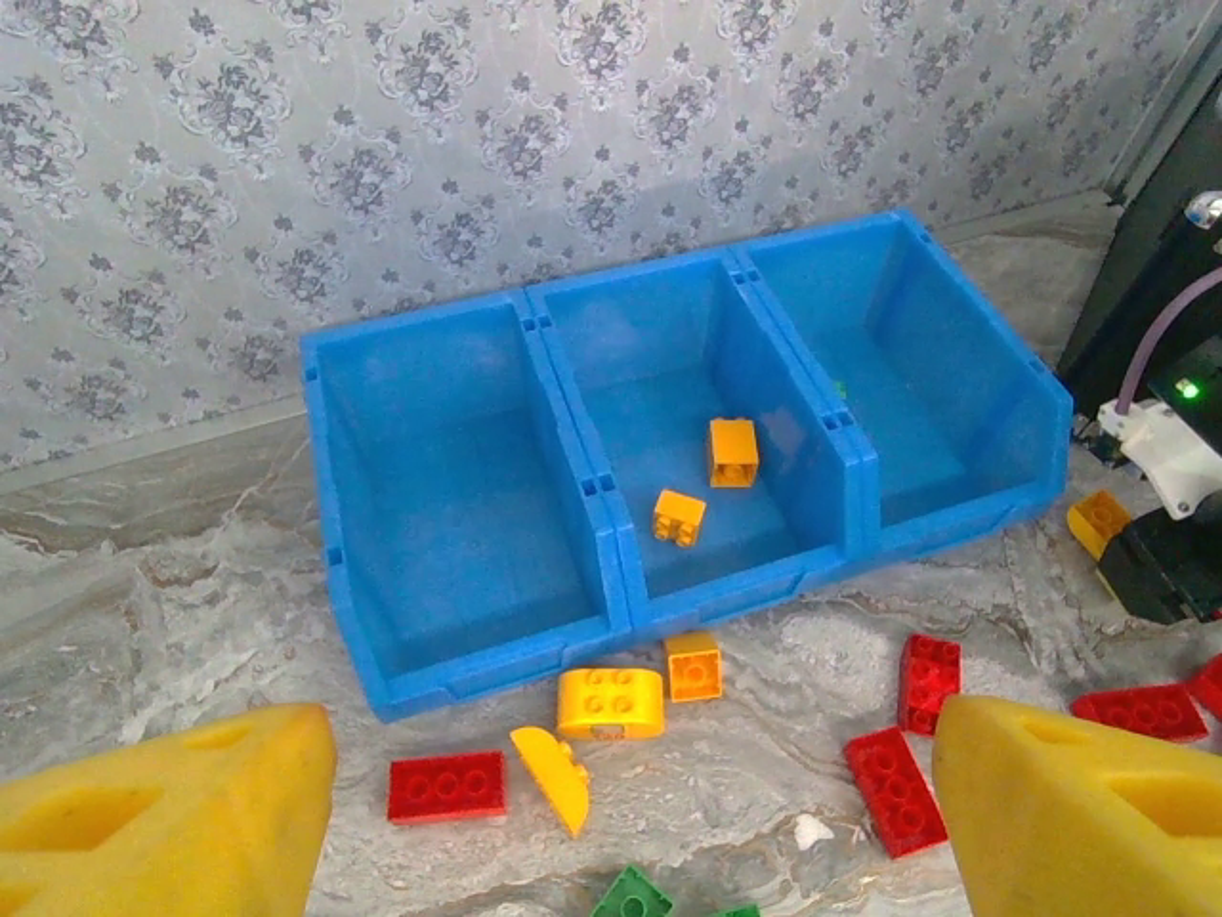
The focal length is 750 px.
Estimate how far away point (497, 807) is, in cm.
41.1
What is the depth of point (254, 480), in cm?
55.9
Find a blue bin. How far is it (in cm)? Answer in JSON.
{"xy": [503, 434], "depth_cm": 58.0}
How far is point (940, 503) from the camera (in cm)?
55.0
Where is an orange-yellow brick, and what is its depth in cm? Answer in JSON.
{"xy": [694, 654], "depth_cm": 45.5}
